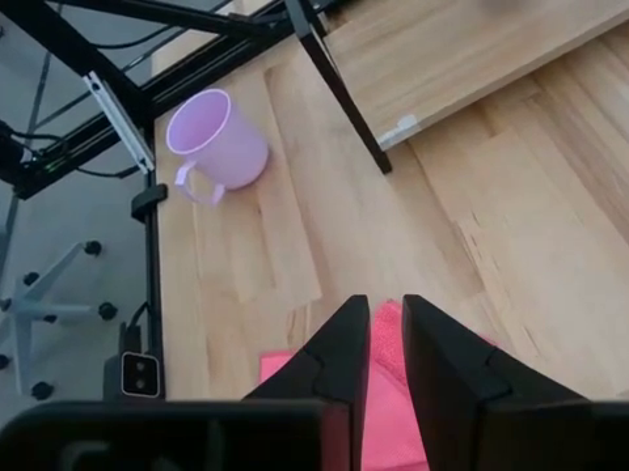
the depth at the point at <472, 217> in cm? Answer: The depth of the point at <472, 217> is 37.6 cm.
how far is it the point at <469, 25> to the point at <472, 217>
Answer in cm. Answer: The estimated distance from the point at <472, 217> to the point at <469, 25> is 20.2 cm.
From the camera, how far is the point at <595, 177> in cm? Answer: The distance between the lens and the point at <595, 177> is 34.0 cm.
